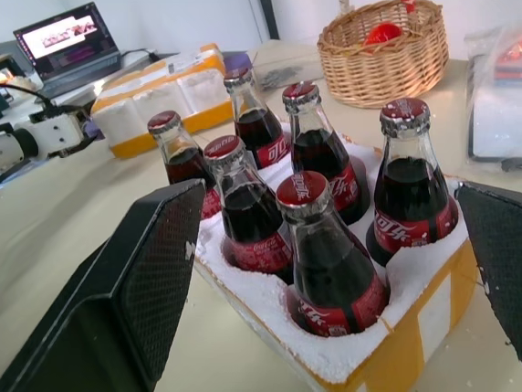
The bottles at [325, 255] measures 3.6 cm across.
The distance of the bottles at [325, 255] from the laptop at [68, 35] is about 169.4 cm.
